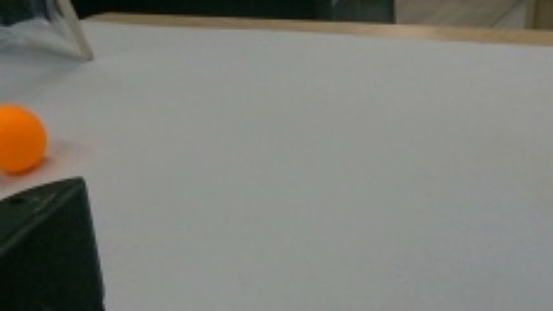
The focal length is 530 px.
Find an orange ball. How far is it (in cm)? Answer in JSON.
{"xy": [8, 133], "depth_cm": 30.8}
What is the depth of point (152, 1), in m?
1.40
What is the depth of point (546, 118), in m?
0.30
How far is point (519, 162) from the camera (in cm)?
26.7
